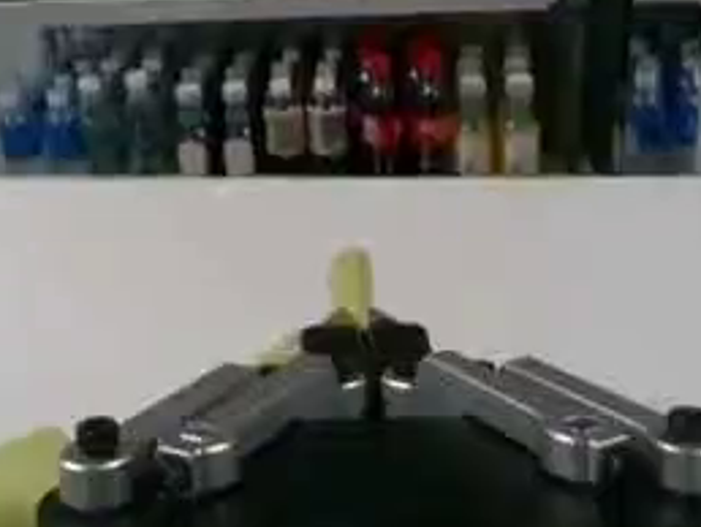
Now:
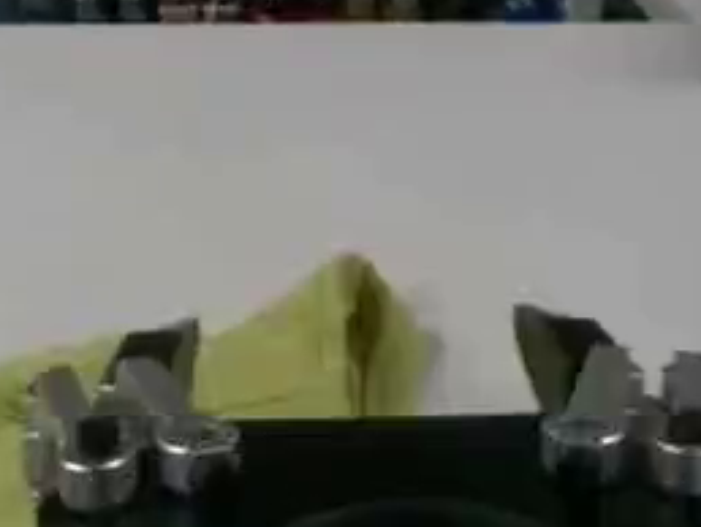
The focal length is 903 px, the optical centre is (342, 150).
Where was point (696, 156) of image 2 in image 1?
out of view
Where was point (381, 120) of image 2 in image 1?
[505, 316]
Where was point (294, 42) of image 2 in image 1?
[403, 201]
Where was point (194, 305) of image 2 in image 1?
out of view
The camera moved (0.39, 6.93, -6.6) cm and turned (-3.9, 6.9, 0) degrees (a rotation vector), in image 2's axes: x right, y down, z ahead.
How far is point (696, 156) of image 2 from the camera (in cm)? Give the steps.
Match in image 1: out of view, so can't triangulate
Estimated depth ~ 49.1 cm
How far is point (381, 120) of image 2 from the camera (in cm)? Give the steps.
Match in image 1: (505, 316)
Lens distortion: small
With the camera's turn undone = (505, 316) rotated by (3.9, -6.9, 0) degrees = (393, 251)
Parallax in y = 251 - 120 = 131 px
Pixels from centre = 251 - 150 = 101 px
Depth = (focal length * move down - pixels from centre * move ahead) / parallax = (903 * 6.93 - 101 * (-6.6)) / 131 = (6257.79 - (-666.6)) / 131 = 6924.39 / 131 = 52.9 cm
